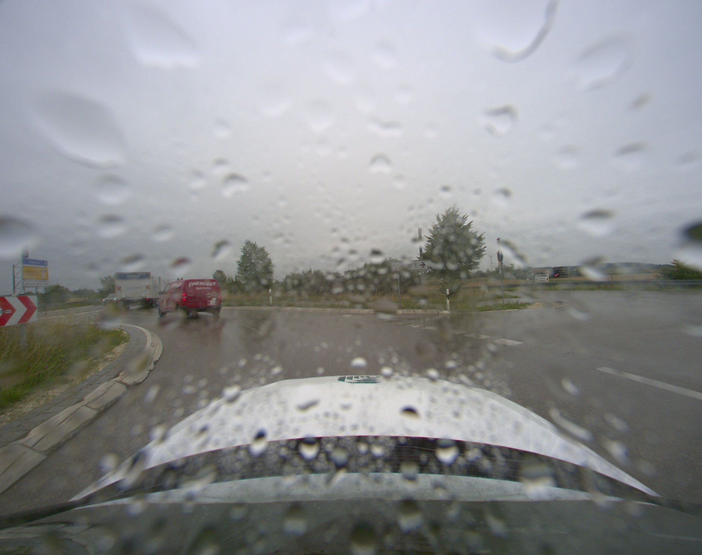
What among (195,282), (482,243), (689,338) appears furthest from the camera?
(482,243)

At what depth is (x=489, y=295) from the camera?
20265mm

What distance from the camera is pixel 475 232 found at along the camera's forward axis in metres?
17.7

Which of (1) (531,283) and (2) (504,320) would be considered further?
(1) (531,283)

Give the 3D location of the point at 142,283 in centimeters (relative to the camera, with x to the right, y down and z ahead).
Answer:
(-1991, 69, 2448)

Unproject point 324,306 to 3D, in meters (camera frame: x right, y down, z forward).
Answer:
(-1.71, 1.60, 14.08)

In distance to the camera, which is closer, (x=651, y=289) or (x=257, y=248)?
(x=651, y=289)

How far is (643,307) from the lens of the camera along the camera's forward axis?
10876 millimetres

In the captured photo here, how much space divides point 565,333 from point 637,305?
9.50 metres

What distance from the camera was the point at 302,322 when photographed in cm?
1001

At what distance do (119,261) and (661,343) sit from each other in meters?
33.2

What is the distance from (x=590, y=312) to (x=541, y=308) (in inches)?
72.1

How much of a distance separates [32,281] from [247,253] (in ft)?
50.2

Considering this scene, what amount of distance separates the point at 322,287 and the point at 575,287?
2368 cm

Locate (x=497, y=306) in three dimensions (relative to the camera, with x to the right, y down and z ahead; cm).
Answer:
(686, 146, 1275)

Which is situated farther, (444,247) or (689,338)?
(444,247)

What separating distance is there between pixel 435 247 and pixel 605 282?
15981mm

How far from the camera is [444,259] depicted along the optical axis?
19004mm

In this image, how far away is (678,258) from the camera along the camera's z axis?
20.2m

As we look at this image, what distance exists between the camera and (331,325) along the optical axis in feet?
29.6

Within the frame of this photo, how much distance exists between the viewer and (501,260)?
1349 cm

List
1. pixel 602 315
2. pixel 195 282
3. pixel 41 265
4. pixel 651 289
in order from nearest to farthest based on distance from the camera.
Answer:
pixel 602 315 < pixel 195 282 < pixel 651 289 < pixel 41 265

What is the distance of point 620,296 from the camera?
16756 mm
